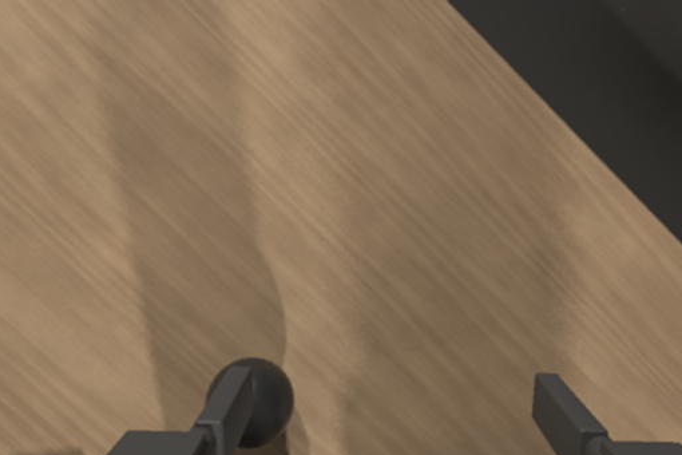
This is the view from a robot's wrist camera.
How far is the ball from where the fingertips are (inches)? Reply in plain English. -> The gap between the jaw tips and the ball is about 3.4 inches.
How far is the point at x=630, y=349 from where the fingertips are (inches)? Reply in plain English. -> The gap between the jaw tips and the point at x=630, y=349 is about 7.6 inches.
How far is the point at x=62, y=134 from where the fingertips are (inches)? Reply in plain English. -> The gap between the jaw tips and the point at x=62, y=134 is about 8.1 inches.
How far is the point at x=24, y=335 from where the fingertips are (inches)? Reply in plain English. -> The gap between the jaw tips and the point at x=24, y=335 is about 7.4 inches.
